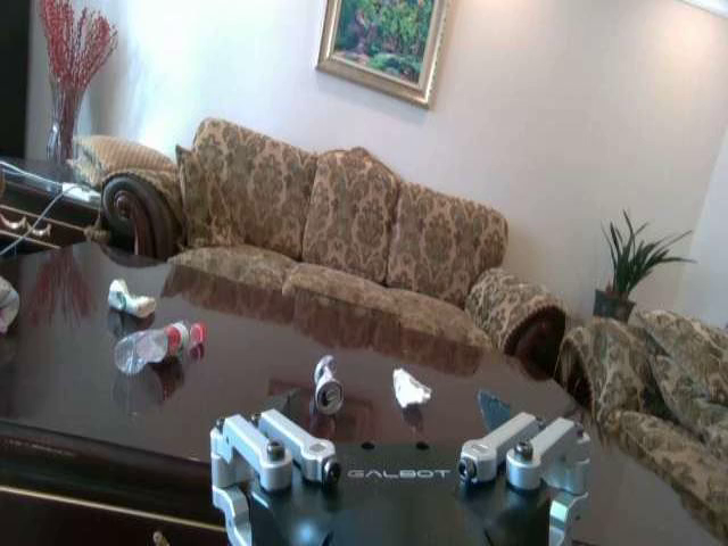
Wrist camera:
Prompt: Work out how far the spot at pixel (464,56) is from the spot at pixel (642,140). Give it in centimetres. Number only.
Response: 142

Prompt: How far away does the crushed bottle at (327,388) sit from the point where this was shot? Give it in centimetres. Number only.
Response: 73

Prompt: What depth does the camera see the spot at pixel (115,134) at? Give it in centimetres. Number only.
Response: 248

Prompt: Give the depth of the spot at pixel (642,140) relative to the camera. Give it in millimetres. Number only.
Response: 2708

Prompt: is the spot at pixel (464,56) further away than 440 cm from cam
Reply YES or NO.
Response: NO.

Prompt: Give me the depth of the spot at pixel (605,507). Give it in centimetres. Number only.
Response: 72

